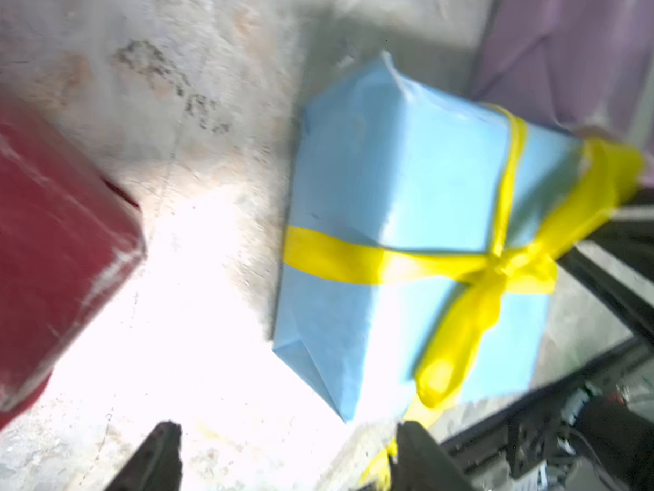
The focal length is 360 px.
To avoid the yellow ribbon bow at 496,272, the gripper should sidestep left.
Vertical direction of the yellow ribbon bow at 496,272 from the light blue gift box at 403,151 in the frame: down
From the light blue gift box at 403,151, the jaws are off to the left as seen in the photo.
